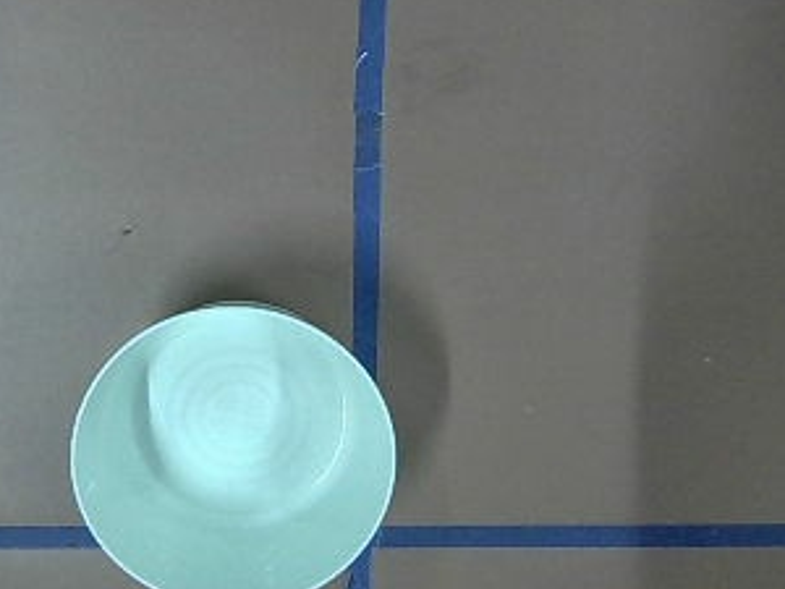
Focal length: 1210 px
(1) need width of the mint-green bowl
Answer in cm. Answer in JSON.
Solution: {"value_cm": 11.7}
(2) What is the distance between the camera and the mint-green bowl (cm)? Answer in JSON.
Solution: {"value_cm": 48.1}
